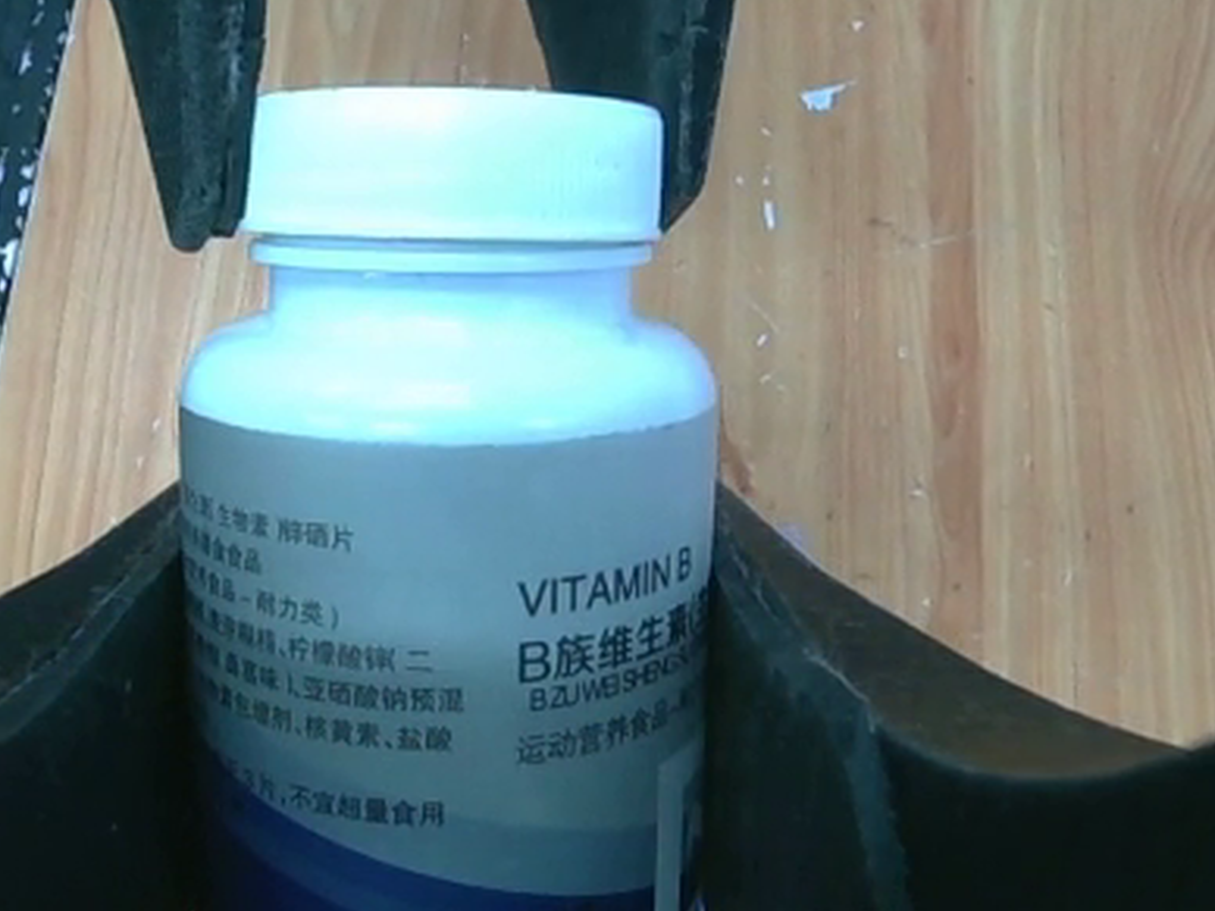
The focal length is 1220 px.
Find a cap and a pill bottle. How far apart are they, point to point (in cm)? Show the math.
Cap: at (349, 161), depth ≈ 9.6 cm
Pill bottle: at (446, 458), depth ≈ 9.2 cm
Gap in the image plane ≈ 2.4 cm
Depth gap = 9.6 - 9.2 = 0.4 cm
Total distance = √(gap in the image plane² + depth gap²) = √(2.4² + 0.4²) = 2.4 cm
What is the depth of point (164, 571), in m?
0.111
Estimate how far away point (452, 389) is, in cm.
9.4
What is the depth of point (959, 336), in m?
0.347
